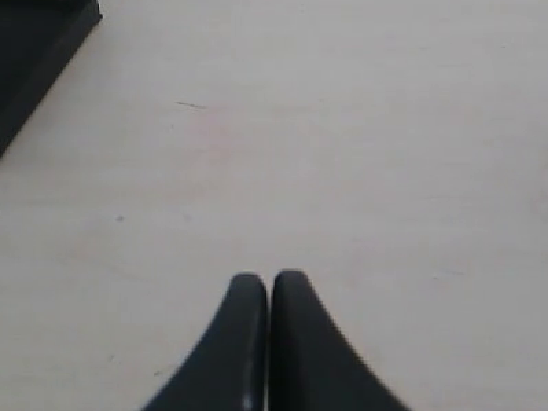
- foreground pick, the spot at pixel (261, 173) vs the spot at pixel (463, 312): The spot at pixel (463, 312)
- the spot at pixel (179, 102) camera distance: 48cm
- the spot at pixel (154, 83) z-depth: 50cm
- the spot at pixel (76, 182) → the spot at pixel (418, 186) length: 21cm
